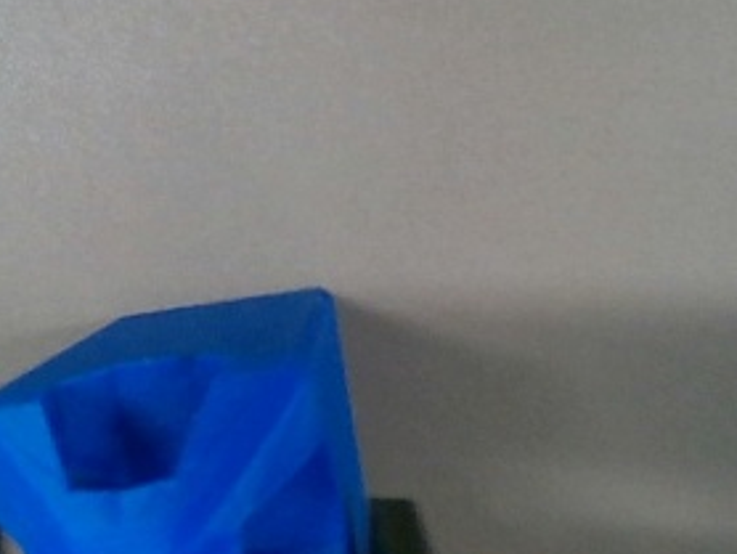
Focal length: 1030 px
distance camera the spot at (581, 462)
about 21.2 cm

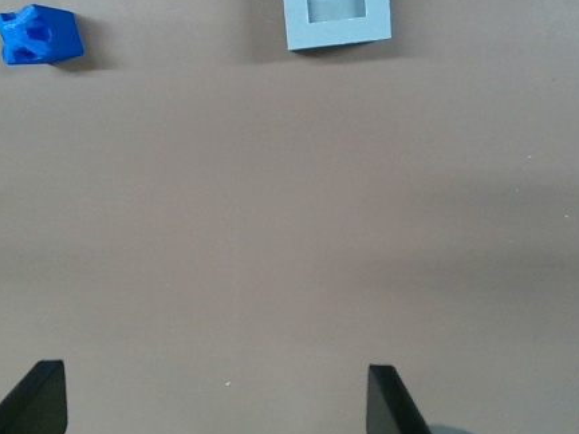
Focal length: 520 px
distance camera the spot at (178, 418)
about 65.1 cm

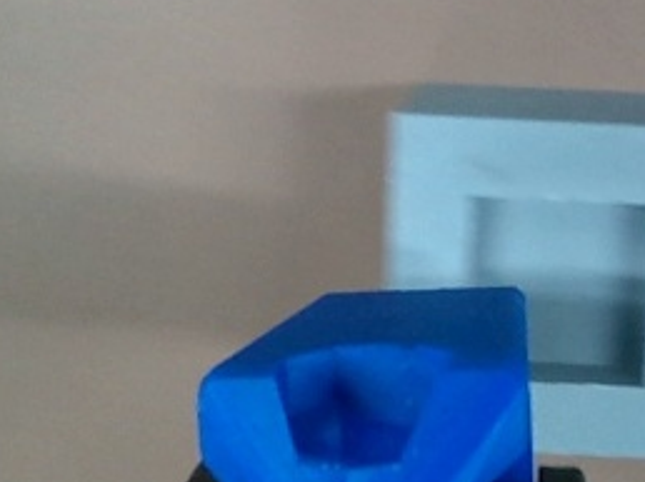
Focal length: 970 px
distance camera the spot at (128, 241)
about 34.1 cm

